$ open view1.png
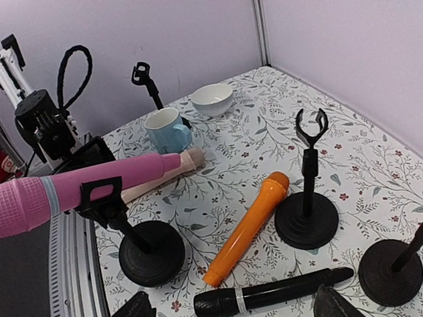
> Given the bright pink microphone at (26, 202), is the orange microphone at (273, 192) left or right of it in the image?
right
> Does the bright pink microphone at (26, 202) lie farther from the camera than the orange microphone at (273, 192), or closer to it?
closer
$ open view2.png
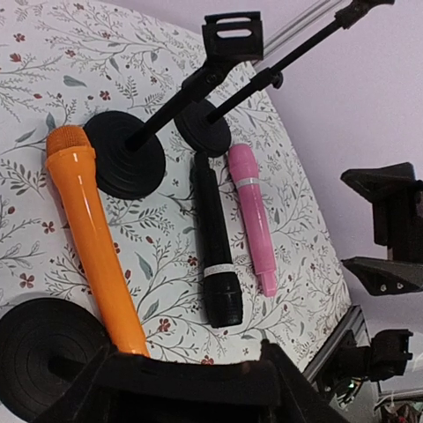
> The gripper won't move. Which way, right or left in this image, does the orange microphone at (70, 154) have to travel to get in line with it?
right
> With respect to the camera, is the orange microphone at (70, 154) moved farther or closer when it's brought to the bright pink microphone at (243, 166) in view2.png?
farther
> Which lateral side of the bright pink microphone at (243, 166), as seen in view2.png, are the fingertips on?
left
